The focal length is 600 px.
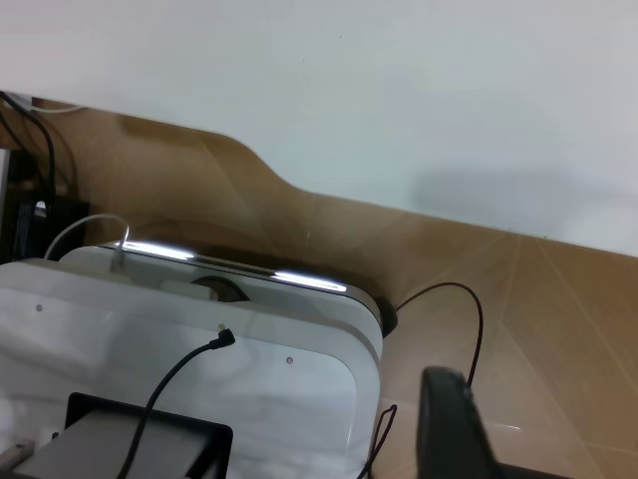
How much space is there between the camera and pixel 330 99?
1.267 feet

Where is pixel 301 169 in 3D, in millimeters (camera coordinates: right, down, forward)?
(-8, -50, 400)

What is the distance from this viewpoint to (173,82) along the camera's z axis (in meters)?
0.40

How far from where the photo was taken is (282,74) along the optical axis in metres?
0.39

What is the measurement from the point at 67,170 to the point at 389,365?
770mm

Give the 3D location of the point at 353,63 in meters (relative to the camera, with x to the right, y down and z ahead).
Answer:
(0.025, -0.113, 0.380)

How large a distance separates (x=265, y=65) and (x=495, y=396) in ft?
3.34

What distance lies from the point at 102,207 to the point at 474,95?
1023 mm

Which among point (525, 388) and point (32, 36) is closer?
point (32, 36)

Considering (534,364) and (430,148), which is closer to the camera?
(430,148)

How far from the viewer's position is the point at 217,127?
1.318ft

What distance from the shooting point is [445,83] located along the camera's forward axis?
375mm

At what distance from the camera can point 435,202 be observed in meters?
0.39

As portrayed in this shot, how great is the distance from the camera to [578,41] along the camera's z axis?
359 mm

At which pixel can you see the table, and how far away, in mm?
(399, 99), 381 mm

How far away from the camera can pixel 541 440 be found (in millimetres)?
1230

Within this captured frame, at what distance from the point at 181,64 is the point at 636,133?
0.28 metres
